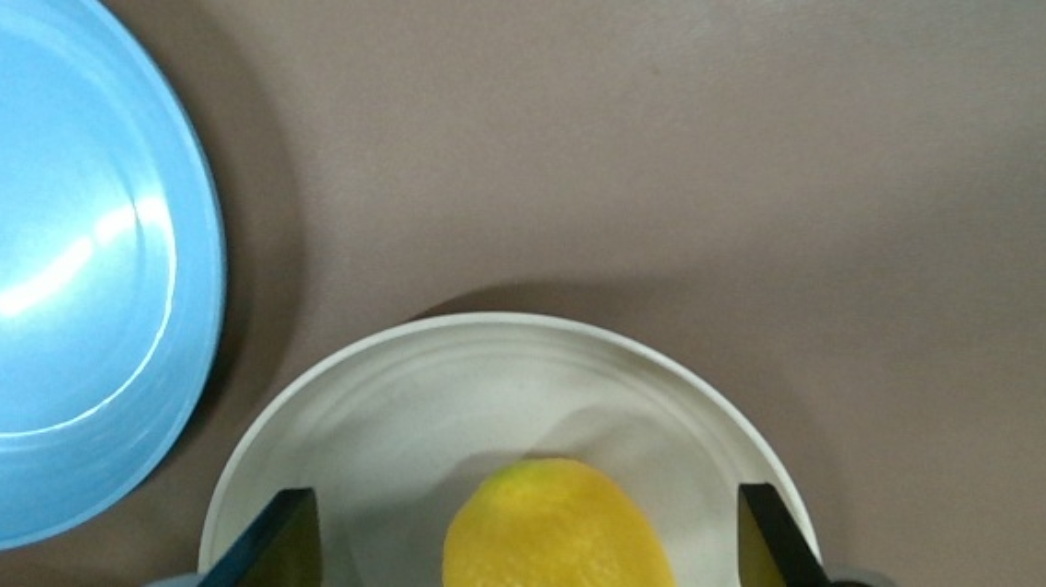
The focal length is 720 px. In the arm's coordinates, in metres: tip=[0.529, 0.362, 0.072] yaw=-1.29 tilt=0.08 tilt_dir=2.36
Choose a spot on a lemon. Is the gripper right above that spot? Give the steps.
Lemon: at (558, 582)
Where the gripper would land: (553, 401)
Gap right in the image ≈ 0.006 m
Gap up in the image ≈ -0.026 m
Image right, in the arm's axes = (cos(yaw), sin(yaw)) = (cos(-1.29), sin(-1.29)) = (0.277, -0.961)
Image up, in the arm's axes = (-sin(yaw), cos(yaw)) = (0.961, 0.277)
Move = gap right * image right + gap up * image up = 0.006 * (0.277, -0.961) + (-0.026) * (0.961, 0.277) = (-0.023, -0.013) m
New position = tip + move = (0.529, 0.362) + (-0.023, -0.013) = (0.506, 0.349) m
Length of the move = sqrt((-0.023)^2 + (-0.013)^2) = 0.026 m
Lined up (within 0.02 m)? 0.026 >= 0.02, so no
